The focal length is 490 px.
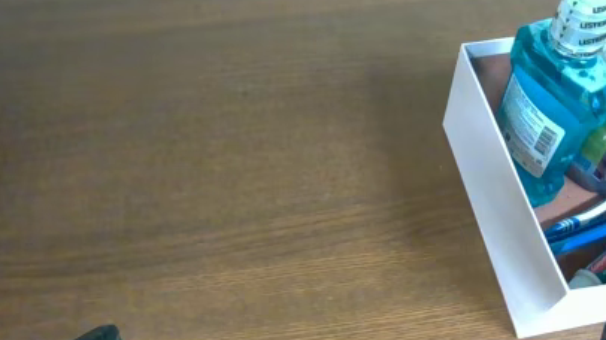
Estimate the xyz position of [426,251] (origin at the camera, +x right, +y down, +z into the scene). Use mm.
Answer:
(92, 61, 352)

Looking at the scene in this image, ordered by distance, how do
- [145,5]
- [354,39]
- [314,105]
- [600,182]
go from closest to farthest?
[600,182] → [314,105] → [354,39] → [145,5]

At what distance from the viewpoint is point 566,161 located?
31.1cm

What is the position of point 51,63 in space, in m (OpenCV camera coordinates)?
(-0.240, -0.103, 0.502)

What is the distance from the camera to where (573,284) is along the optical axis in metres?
0.305

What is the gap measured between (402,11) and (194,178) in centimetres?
27.5

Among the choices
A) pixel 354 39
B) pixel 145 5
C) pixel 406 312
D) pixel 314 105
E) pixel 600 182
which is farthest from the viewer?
pixel 145 5

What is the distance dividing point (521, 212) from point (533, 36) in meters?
0.107

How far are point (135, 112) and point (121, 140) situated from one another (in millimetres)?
32

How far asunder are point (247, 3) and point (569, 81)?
0.364 meters

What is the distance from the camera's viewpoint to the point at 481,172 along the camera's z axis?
1.092ft

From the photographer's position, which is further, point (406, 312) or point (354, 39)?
point (354, 39)

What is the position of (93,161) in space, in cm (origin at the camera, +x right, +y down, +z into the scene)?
(-17.3, -0.7, 42.9)

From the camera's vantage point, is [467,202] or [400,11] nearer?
[467,202]

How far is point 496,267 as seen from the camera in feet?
1.085

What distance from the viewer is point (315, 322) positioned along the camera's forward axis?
1.090 feet

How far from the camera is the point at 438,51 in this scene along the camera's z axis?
1.530 ft

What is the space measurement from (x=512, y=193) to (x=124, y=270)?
10.91 inches

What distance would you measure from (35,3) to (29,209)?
0.265 m

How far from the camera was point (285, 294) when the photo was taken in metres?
0.346

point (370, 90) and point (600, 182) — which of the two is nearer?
point (600, 182)

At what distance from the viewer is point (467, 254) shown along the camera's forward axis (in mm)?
347

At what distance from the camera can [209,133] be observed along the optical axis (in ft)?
1.427
